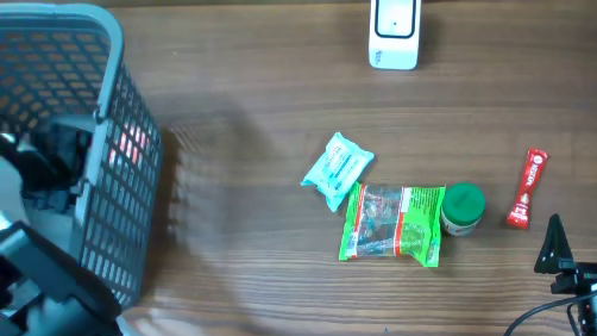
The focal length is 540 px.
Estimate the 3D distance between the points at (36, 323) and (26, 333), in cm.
1.1
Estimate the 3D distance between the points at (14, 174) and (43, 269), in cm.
19.9
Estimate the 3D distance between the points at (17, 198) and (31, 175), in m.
0.139
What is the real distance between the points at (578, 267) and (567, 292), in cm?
6.1
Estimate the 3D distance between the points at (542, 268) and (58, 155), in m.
0.689
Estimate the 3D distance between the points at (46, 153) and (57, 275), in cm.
36.0
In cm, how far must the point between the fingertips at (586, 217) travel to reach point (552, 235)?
5.7
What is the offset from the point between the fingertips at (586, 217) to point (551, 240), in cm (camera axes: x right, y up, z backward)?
-5.2, -3.0, 1.1
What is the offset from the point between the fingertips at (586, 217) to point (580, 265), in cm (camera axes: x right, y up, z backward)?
-3.2, -5.9, 6.4
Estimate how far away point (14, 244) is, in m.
0.464
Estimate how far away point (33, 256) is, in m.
0.470
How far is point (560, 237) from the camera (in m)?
0.697
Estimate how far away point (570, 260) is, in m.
0.676
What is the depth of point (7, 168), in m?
0.600
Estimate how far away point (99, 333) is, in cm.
51.3
